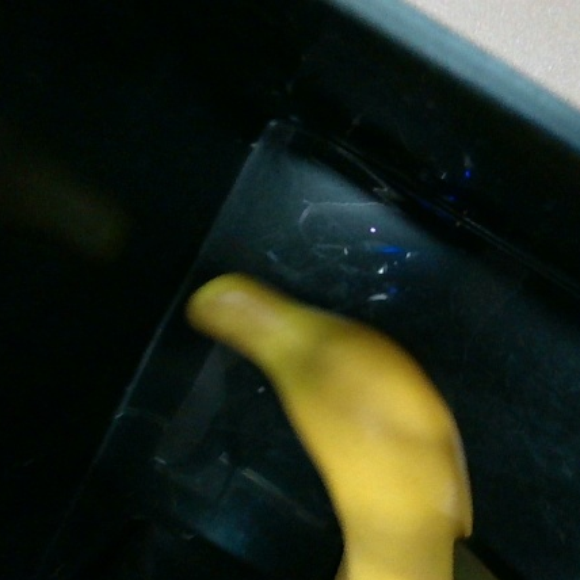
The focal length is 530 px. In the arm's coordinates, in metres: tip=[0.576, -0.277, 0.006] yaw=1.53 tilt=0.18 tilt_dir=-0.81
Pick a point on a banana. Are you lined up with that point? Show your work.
Banana: at (374, 468)
Where the gripper would land: (317, 509)
Error right in the image ≈ 0.023 m
Error up in the image ≈ 0.037 m
Image right, in the arm's axes = (cos(yaw), sin(yaw)) = (cos(1.53), sin(1.53)) = (0.041, 0.999)
Image up, in the arm's axes = (-sin(yaw), cos(yaw)) = (-0.999, 0.041)
Move = error right × image right + error up × image up = 0.023 × (0.041, 0.999) + 0.037 × (-0.999, 0.041) = (-0.036, 0.024) m
Target = tip + move = (0.576, -0.277) + (-0.036, 0.024) = (0.540, -0.253) m
Length of the move = √((-0.036)² + 0.024²) = 0.043 m
Lined up (within 0.02 m)? 0.043 ≥ 0.02, so no
